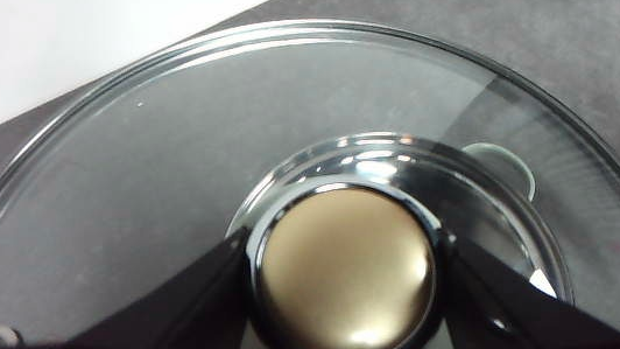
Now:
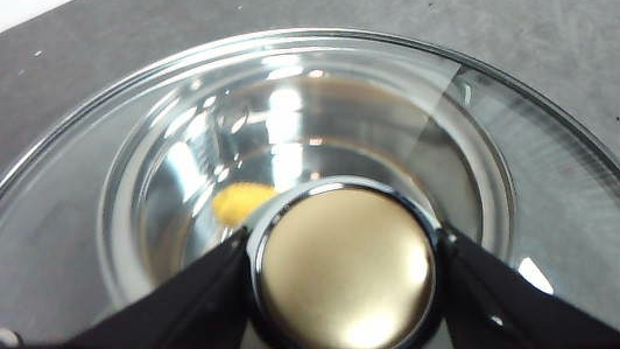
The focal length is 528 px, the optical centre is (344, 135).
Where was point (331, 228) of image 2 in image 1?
moved
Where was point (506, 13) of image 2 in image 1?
[566, 82]
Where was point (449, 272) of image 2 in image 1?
on the gripper
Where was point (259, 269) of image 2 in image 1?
moved
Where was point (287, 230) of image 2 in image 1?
moved
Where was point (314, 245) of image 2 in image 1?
moved
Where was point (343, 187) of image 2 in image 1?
moved
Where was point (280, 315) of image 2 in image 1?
moved
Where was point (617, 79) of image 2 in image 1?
out of view
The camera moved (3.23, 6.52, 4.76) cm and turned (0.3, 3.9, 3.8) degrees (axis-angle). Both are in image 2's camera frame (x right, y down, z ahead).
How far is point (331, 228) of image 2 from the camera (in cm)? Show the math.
In image 1: it moved, so can't triangulate
Depth ≈ 11.3 cm
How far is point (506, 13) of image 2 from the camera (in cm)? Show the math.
In image 1: (566, 82)
Lens distortion: small
Corrected for the turn = (566, 82) rotated by (-0.3, -3.9, -3.8) degrees = (521, 73)
Parallax in y = 73 − 13 = 60 px
Pixels from centre = 73 − 135 = -62 px
Depth = (focal length × move down − pixels from centre × move ahead) ÷ parallax = (528 × 6.52 − (-62) × 4.76) ÷ 60 = (3442.56 − (-295.12)) ÷ 60 = 3737.68 ÷ 60 = 62.3 cm
